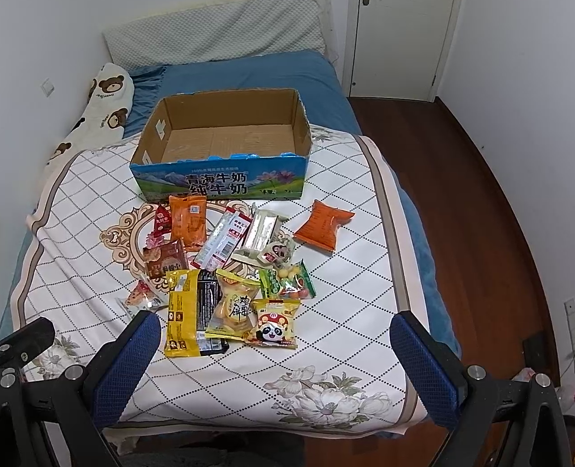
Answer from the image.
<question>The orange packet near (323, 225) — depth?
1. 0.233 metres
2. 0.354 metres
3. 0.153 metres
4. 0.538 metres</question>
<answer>2</answer>
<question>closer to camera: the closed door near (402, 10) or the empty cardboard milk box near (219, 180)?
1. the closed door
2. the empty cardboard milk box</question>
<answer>2</answer>
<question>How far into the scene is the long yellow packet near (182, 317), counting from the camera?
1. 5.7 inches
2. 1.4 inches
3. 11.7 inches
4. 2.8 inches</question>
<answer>3</answer>
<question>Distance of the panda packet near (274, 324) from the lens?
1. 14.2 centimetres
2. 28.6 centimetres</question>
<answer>2</answer>
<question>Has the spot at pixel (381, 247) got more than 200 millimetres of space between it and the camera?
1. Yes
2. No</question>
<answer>1</answer>
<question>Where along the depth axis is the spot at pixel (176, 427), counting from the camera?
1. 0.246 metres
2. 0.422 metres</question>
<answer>1</answer>
